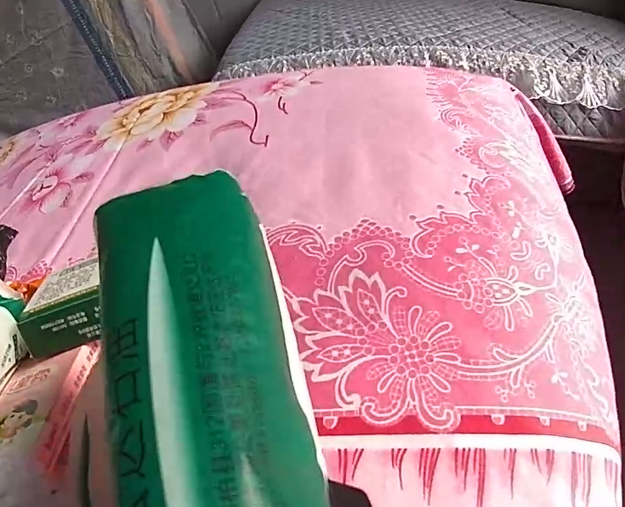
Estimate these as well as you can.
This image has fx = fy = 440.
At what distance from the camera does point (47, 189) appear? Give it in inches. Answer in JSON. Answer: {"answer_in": 14.9}
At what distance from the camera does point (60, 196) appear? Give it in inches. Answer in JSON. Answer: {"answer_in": 14.3}
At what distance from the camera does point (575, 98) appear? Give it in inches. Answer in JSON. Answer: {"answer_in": 30.5}
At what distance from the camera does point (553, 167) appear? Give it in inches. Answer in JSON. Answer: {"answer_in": 19.1}
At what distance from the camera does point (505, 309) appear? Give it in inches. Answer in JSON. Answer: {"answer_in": 7.8}
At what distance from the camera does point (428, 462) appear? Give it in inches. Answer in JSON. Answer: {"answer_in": 6.0}
